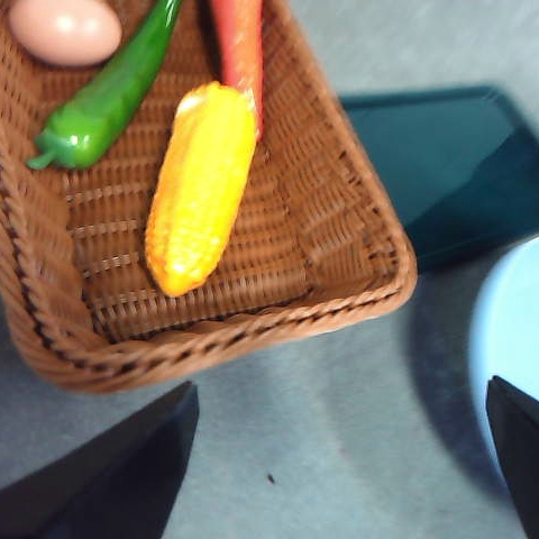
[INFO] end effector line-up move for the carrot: left: 7 centimeters, up: 9 centimeters
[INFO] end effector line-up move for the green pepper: left: 13 centimeters, up: 6 centimeters
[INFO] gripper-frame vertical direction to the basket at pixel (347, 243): down
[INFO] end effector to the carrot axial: 26 centimeters
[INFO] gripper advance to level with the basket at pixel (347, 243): 19 centimeters
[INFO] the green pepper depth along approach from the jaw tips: 20 centimeters
